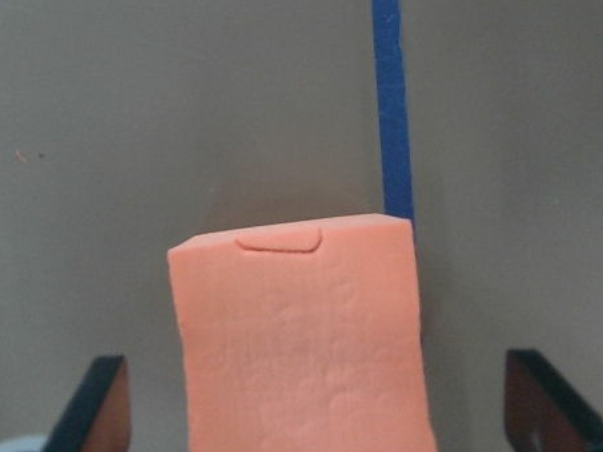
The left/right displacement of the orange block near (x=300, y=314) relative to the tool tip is 0.4cm to the left.
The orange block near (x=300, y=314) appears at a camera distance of 14.9cm.
